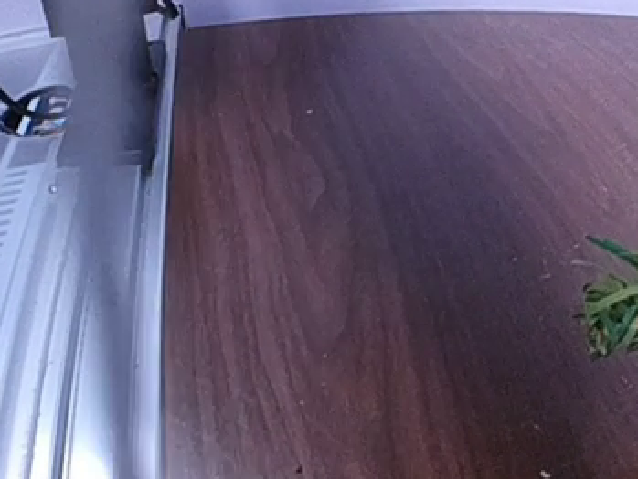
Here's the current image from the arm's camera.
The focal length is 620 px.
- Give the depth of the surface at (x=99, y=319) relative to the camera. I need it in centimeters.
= 29.8
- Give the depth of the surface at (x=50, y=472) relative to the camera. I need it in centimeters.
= 23.1
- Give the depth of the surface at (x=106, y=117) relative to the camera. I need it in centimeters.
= 43.2
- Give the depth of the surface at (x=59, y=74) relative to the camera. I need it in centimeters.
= 52.2
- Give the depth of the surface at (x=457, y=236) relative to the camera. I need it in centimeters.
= 34.6
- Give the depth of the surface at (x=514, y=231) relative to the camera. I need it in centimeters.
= 35.0
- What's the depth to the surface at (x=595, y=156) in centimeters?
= 41.3
